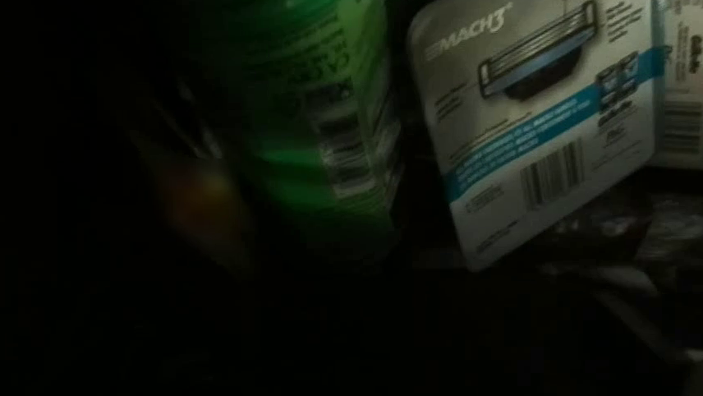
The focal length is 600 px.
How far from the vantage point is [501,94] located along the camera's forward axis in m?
0.220

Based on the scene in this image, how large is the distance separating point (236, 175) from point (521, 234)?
12.2 centimetres

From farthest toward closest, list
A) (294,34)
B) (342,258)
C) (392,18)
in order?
(342,258) → (392,18) → (294,34)

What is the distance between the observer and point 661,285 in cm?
29.9

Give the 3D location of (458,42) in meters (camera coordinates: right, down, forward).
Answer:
(0.034, -0.050, 0.203)

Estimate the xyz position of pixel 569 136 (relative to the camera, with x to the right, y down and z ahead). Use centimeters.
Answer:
(8.4, -2.3, 24.3)

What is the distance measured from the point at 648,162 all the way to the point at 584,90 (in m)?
0.059

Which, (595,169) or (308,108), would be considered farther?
(595,169)

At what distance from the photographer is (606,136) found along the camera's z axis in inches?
9.90

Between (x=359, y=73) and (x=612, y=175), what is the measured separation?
0.456 ft

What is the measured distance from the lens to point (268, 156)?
0.648 feet

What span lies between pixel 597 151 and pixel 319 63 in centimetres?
13.8

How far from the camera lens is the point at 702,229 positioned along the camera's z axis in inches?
11.41

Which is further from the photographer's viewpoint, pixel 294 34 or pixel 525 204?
pixel 525 204

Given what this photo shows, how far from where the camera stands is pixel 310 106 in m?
0.181

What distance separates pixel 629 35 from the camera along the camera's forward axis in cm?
23.4

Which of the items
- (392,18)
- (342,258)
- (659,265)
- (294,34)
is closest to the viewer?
(294,34)

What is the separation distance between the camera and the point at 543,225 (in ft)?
0.851

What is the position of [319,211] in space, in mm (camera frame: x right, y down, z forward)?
(-12, 5, 218)

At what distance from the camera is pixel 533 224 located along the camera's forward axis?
0.256 metres

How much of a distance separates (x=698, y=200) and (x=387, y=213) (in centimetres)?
15.4

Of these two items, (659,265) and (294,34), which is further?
(659,265)
